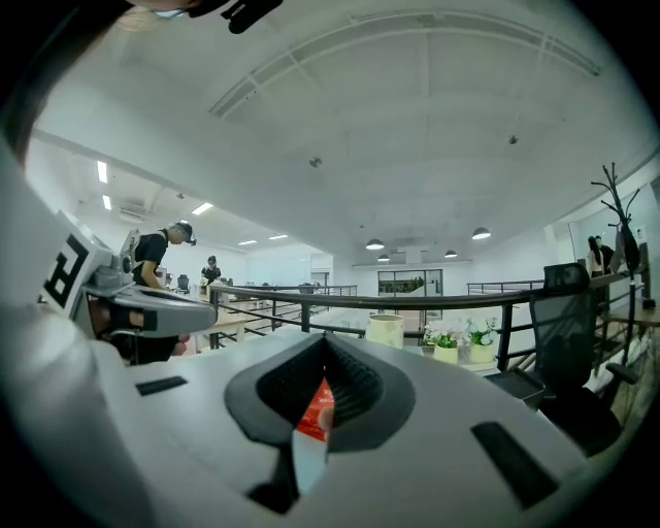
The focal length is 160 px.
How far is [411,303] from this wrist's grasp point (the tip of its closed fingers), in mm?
912

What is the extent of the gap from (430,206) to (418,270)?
3.17m

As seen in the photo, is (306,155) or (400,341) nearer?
(400,341)

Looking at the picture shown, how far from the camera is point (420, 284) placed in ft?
19.40

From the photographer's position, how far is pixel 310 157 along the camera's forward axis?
274.5 centimetres

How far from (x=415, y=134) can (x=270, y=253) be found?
6301 mm

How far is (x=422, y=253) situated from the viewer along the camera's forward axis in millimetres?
5945

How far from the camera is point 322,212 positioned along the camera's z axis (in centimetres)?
417.8

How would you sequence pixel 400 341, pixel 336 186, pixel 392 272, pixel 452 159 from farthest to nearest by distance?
pixel 392 272, pixel 336 186, pixel 452 159, pixel 400 341

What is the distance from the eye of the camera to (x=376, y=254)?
6.75 metres

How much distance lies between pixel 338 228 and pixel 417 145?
10.904 feet

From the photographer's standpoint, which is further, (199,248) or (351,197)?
(199,248)

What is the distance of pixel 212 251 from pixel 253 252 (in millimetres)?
1768

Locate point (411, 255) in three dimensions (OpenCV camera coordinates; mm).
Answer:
(3423, -152, 5960)

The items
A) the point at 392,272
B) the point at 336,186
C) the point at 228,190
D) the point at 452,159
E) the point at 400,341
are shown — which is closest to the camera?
the point at 400,341

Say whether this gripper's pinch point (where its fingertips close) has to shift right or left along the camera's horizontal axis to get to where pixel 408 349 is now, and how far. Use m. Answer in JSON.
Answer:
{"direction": "right", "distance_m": 0.422}

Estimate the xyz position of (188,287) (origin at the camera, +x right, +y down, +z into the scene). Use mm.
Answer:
(-5606, 1130, 4877)

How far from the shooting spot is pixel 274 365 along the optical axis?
0.197 feet

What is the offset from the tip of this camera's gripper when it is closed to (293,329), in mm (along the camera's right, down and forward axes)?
(-254, 465, 959)

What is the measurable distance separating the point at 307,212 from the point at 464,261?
6.60m

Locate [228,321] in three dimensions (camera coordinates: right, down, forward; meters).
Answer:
(-0.845, 0.525, 1.120)

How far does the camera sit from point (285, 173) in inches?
111.59

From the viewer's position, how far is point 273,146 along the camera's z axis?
8.106ft

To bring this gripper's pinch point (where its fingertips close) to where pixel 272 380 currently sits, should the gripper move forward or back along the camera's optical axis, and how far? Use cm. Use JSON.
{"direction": "back", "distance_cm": 5.0}

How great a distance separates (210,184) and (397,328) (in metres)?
2.50

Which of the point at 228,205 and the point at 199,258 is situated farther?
the point at 199,258

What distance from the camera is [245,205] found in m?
2.21
